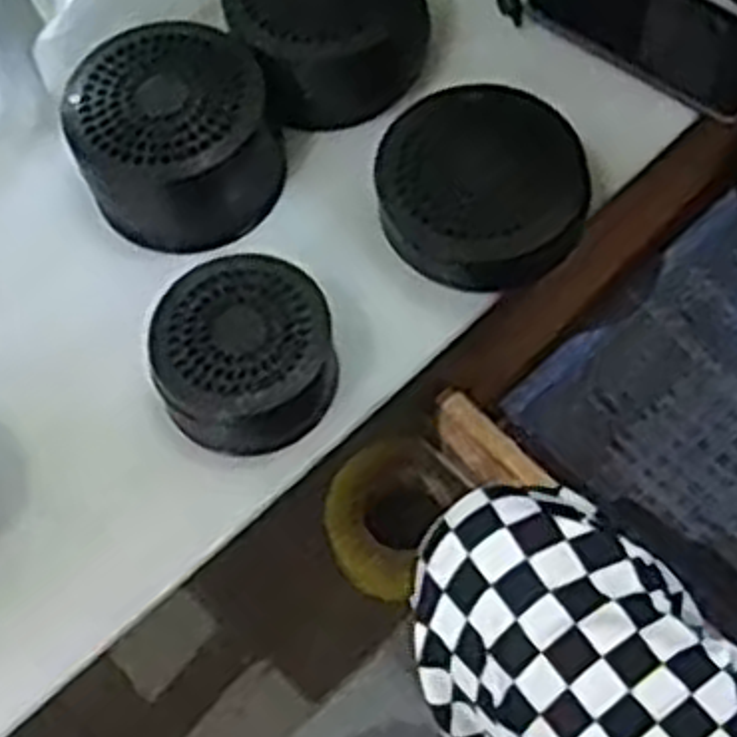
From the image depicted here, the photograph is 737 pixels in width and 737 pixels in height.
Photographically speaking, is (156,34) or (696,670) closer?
(696,670)

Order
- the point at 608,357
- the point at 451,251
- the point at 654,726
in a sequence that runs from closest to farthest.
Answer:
the point at 654,726 < the point at 451,251 < the point at 608,357

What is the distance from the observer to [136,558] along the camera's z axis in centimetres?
71.3

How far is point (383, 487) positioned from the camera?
1101mm

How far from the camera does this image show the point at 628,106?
813 mm

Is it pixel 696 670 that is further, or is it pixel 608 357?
pixel 608 357

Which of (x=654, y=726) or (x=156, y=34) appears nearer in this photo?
(x=654, y=726)

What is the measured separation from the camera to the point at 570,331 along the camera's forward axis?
2.951 ft

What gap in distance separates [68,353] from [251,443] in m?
0.139

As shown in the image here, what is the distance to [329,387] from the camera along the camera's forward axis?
73.8cm

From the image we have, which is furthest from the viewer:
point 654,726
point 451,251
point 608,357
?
point 608,357

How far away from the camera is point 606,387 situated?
2.983 ft

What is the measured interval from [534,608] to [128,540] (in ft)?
0.796

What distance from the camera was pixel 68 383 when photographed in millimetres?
778

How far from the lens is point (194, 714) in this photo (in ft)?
3.440

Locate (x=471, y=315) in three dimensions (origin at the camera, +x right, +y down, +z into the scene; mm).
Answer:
(61, -30, 764)

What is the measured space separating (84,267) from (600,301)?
0.354 metres

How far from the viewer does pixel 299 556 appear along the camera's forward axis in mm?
1066

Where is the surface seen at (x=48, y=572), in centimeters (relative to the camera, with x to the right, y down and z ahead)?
(-17.9, 11.5, 70.8)

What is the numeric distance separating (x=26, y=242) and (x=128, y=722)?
43.8 cm

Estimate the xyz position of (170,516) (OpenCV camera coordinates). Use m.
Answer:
(-0.112, 0.085, 0.721)

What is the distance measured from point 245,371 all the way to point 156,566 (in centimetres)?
12.2

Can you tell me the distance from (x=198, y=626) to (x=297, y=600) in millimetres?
89
